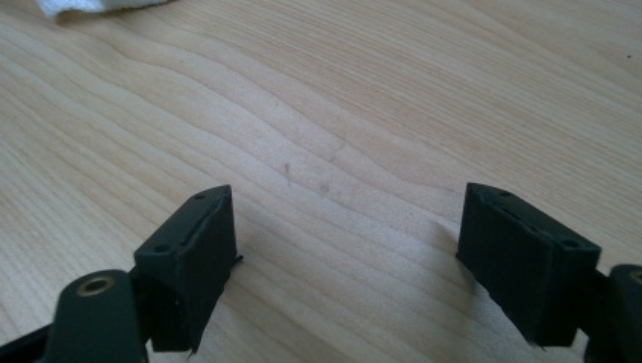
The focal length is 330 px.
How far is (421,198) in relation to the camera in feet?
0.376

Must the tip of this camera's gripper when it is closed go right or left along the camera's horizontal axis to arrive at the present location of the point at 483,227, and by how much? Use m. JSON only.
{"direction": "right", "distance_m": 0.030}

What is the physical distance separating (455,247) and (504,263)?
0.034 meters

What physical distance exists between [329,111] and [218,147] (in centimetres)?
4.6

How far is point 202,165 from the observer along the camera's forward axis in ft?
0.396

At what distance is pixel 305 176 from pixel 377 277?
43mm

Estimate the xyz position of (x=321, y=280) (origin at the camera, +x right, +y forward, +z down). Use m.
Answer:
(0.000, 0.101, 0.030)

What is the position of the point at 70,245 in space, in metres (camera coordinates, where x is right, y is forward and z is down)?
(-0.081, 0.105, 0.021)

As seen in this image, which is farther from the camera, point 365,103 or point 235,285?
point 365,103

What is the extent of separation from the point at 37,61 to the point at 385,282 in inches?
6.97

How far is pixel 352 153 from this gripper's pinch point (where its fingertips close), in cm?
2.1

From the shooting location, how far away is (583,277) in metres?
0.061

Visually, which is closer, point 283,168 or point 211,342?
point 211,342

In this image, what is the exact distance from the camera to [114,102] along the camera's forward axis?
0.446 ft

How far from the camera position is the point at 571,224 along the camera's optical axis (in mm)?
110

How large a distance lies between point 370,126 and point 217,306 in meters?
0.084

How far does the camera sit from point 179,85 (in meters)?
0.141

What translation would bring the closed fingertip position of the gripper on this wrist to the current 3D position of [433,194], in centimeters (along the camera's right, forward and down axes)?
(3.1, 0.3, -0.2)

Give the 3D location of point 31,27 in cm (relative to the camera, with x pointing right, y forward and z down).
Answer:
(-14.1, 15.9, -7.5)

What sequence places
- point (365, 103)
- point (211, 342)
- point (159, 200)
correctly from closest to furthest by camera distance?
1. point (211, 342)
2. point (159, 200)
3. point (365, 103)

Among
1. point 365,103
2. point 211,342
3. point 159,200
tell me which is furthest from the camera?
point 365,103

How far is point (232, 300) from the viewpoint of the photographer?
98 mm

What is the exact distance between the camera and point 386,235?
108mm

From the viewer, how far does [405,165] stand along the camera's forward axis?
0.398ft

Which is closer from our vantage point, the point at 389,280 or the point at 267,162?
the point at 389,280

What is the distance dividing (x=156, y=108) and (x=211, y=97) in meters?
0.022

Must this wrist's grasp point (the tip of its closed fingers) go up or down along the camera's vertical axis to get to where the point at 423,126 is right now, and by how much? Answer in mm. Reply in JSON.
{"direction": "up", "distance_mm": 28}
